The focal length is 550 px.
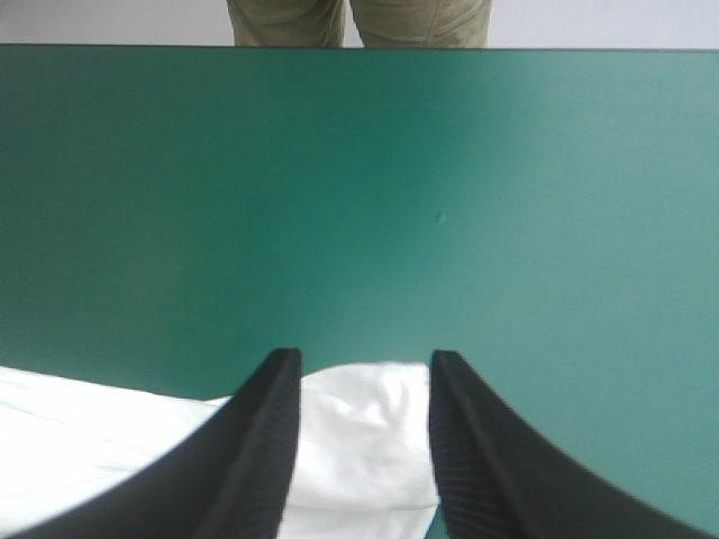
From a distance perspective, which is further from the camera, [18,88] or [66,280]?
[18,88]

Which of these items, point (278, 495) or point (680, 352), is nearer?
point (278, 495)

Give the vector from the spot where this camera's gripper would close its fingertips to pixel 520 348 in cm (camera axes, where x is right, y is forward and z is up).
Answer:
(8.0, 15.8, -2.1)

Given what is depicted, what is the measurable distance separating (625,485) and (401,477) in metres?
0.097

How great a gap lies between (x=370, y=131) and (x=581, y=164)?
0.132 metres

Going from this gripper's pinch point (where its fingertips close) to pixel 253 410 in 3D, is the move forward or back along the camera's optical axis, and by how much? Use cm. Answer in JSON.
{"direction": "back", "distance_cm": 3.1}

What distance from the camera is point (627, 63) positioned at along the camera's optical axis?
357mm

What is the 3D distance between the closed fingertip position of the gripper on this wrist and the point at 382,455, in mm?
161

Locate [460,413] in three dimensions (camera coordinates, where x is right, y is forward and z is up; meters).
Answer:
(0.017, 0.092, -0.028)

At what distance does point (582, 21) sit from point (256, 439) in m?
1.537

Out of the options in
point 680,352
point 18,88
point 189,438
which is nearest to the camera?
point 189,438

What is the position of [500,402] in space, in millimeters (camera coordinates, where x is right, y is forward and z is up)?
(25, 96, -27)

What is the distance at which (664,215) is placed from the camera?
0.990ft

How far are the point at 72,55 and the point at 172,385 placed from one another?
1.034ft

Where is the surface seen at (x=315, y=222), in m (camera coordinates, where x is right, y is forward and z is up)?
(-0.027, 0.339, 0.013)

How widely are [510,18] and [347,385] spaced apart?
137.9 centimetres

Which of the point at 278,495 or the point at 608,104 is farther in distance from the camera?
the point at 608,104

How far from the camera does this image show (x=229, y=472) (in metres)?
0.073

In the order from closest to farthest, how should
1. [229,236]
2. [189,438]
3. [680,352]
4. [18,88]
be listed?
1. [189,438]
2. [680,352]
3. [229,236]
4. [18,88]

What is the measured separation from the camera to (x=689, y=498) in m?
0.237

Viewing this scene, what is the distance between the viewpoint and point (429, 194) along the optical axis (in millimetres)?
335

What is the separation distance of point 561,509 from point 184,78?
423mm

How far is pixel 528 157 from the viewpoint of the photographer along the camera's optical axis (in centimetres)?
33.6

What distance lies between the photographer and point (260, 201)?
35.3 centimetres

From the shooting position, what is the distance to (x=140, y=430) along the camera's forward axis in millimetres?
289

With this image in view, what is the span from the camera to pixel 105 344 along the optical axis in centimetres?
31.9

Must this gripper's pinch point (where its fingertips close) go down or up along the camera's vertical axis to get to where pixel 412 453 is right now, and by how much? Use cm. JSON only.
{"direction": "down", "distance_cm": 6.8}
